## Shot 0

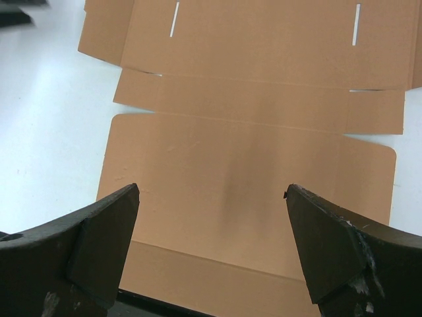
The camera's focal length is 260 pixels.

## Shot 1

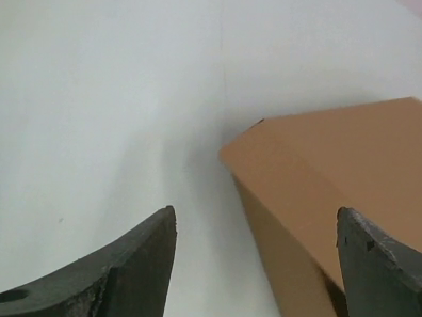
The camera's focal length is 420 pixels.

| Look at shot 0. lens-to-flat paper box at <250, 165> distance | 336 millimeters |
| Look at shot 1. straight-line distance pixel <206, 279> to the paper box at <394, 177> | 176 millimeters |
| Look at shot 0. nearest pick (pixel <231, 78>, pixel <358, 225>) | pixel <358, 225> |
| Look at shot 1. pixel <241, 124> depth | 413 millimeters |
